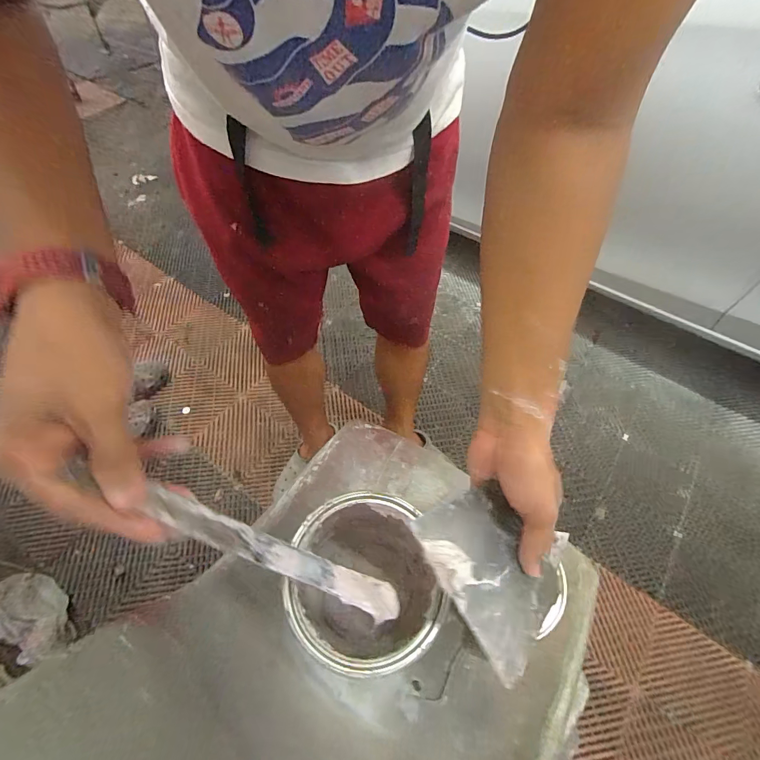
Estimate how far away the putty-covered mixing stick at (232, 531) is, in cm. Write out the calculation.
Opposite edges: (71, 462), (399, 612)
Actual size ≈ 27.8 cm
Apparent size = √((399 - 71)² + (612 - 462)²) = 361 px
Focal length ≈ 390 px
Distance = focal length × actual size / apparent size = 390 × 27.8 / 361 = 30.0 cm
